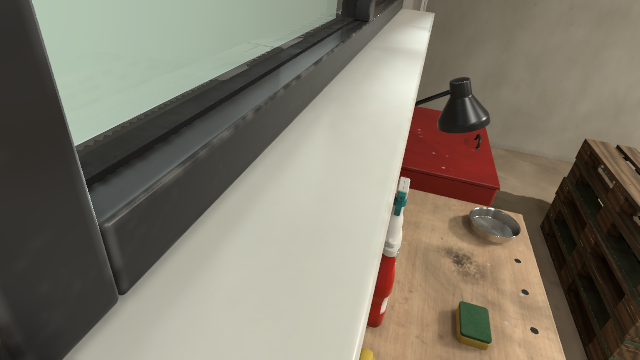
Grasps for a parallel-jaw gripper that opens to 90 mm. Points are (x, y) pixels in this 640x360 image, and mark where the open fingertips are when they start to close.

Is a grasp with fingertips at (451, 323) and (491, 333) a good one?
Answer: Yes

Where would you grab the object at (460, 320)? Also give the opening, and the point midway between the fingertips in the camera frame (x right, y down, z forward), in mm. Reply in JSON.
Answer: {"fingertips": [[452, 326], [492, 347]], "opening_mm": 88, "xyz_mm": [334, 346, 806]}

